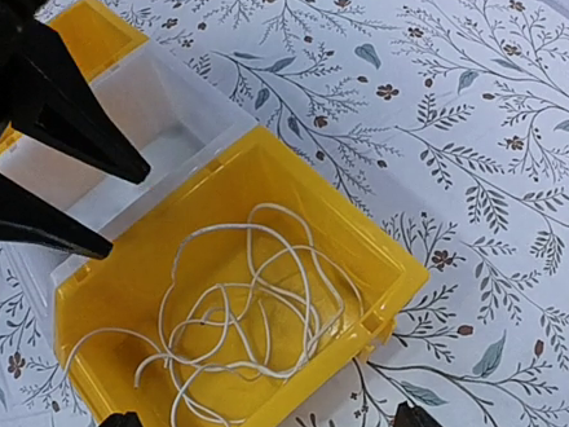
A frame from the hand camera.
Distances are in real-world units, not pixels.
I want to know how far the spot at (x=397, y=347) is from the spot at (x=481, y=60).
Approximately 25.1 cm.
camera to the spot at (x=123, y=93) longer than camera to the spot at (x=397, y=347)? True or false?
True.
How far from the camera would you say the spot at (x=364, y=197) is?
Approximately 29.4 cm.
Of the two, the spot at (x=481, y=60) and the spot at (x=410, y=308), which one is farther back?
The spot at (x=481, y=60).
